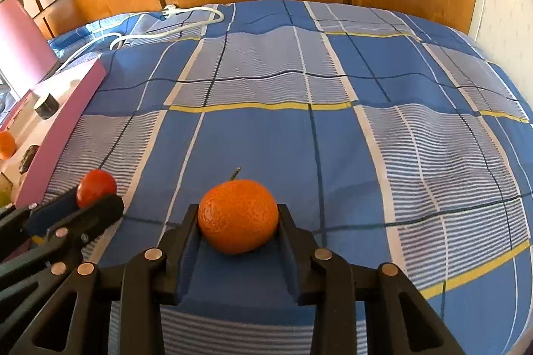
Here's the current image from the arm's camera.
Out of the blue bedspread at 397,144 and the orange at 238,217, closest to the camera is the orange.
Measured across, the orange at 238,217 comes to 1.4 inches.
